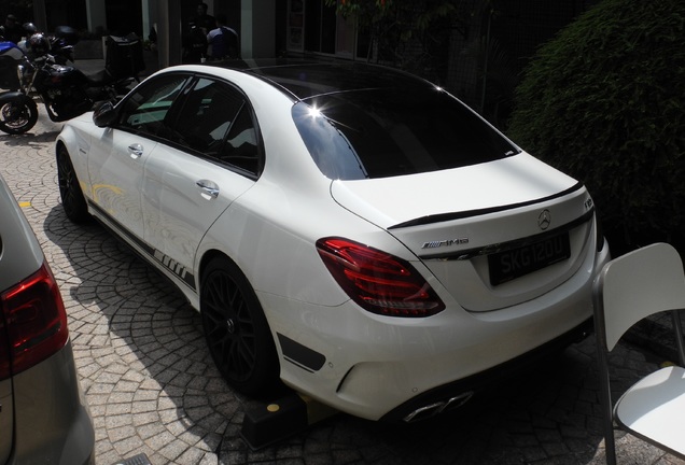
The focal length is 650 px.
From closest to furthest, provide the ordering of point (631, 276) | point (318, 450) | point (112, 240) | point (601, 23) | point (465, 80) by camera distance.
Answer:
1. point (631, 276)
2. point (318, 450)
3. point (601, 23)
4. point (112, 240)
5. point (465, 80)

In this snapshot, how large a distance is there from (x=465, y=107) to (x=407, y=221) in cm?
151

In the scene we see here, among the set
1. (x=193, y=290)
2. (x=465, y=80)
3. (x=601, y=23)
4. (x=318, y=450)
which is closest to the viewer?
(x=318, y=450)

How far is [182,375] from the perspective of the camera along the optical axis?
11.2ft

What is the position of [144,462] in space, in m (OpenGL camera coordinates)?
(-0.78, -0.91, -2.57)

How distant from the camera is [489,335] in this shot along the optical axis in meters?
2.48

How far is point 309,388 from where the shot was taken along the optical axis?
104 inches

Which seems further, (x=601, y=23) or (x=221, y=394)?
(x=601, y=23)

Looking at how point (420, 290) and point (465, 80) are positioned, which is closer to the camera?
point (420, 290)

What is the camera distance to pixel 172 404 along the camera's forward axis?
316 centimetres

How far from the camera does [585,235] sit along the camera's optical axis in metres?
2.95

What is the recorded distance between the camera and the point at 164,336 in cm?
382

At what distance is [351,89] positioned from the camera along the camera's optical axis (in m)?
3.41

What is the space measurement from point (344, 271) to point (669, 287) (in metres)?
1.27

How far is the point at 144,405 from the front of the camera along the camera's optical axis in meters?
3.14

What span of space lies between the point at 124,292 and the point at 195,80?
5.08ft

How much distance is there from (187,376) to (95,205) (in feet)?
6.62

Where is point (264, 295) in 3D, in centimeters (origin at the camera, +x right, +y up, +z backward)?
(-33, -27, -276)

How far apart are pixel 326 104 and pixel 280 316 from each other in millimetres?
1119

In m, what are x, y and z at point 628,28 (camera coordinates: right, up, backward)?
(1.81, 1.29, -4.11)

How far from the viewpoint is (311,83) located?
3.42 meters

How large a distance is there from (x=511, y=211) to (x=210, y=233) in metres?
1.43

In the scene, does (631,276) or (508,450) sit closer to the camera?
(631,276)
